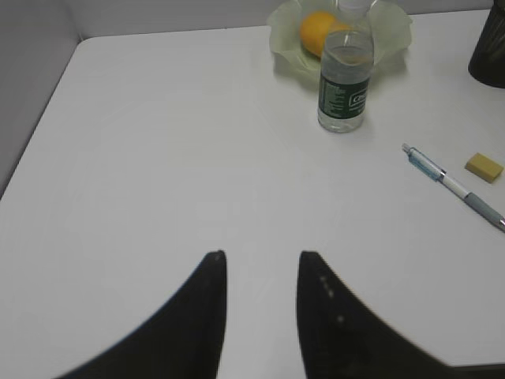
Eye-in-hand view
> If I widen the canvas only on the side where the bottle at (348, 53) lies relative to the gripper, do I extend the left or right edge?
right
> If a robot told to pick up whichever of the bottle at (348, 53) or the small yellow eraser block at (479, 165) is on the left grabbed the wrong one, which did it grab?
the small yellow eraser block
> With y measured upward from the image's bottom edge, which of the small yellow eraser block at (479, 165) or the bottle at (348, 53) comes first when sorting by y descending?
the bottle
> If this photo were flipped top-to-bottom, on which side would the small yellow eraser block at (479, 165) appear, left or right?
right
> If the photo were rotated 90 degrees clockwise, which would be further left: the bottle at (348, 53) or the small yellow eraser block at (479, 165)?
the small yellow eraser block
